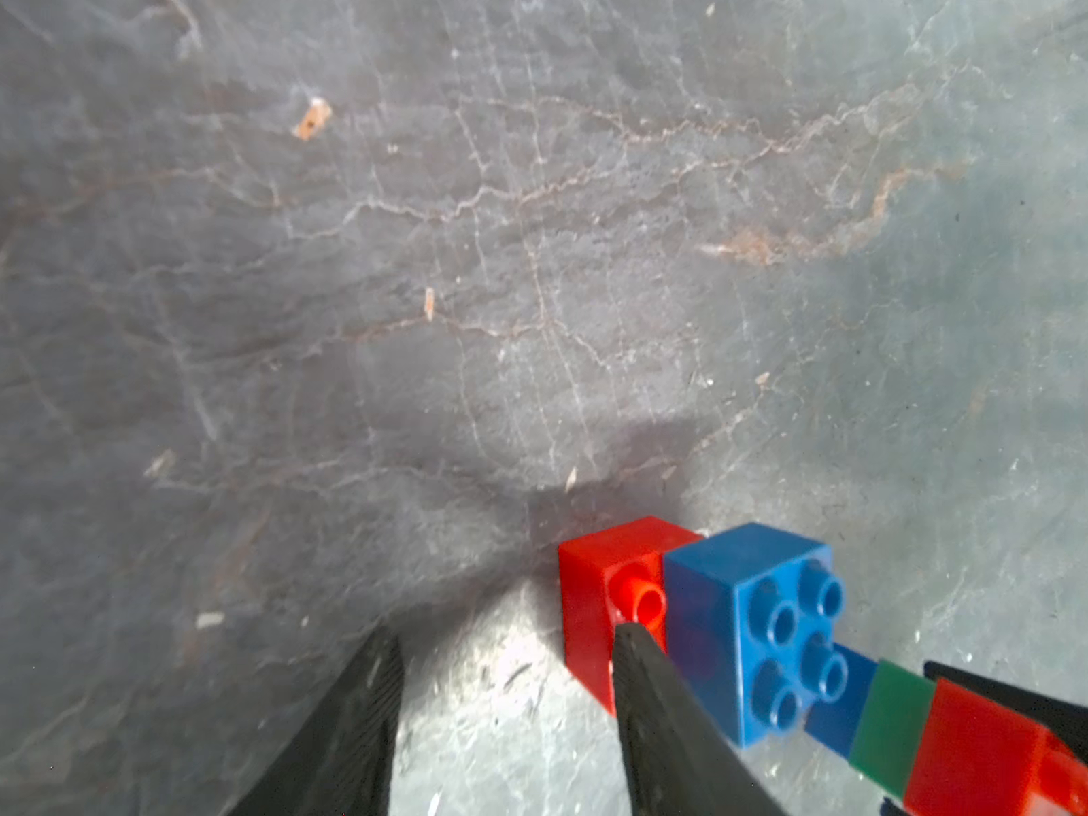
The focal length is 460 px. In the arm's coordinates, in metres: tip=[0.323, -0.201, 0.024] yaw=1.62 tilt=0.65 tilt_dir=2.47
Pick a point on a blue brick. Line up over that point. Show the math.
Blue brick: at (757, 621)
Spot straight below the gripper: (477, 629)
Offset right in the picture ~ 0.044 m
Offset up in the picture ~ 0.009 m
Picture right, in the arm's axes = (cos(yaw), sin(yaw)) = (cos(1.62), sin(1.62)) = (-0.049, 0.999)
Picture up, in the arm's axes = (-sin(yaw), cos(yaw)) = (-0.999, -0.049)
Move = offset right * picture right + offset up * picture up = 0.044 * (-0.049, 0.999) + 0.009 * (-0.999, -0.049) = (-0.011, 0.044) m
New position = tip + move = (0.323, -0.201) + (-0.011, 0.044) = (0.312, -0.157) m
Length of the move = sqrt((-0.011)**2 + 0.044**2) = 0.045 m
Lined up before moving (within 0.02 m)? 0.045 >= 0.02, so no
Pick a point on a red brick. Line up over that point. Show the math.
Red brick: at (587, 600)
Spot straight below the gripper: (477, 629)
Offset right in the picture ~ 0.023 m
Offset up in the picture ~ 0.006 m
Picture right, in the arm's axes = (cos(yaw), sin(yaw)) = (cos(1.62), sin(1.62)) = (-0.049, 0.999)
Picture up, in the arm's axes = (-sin(yaw), cos(yaw)) = (-0.999, -0.049)
Move = offset right * picture right + offset up * picture up = 0.023 * (-0.049, 0.999) + 0.006 * (-0.999, -0.049) = (-0.007, 0.023) m
New position = tip + move = (0.323, -0.201) + (-0.007, 0.023) = (0.316, -0.178) m
Length of the move = sqrt((-0.007)**2 + 0.023**2) = 0.024 m
Lined up before moving (within 0.02 m)? 0.024 >= 0.02, so no
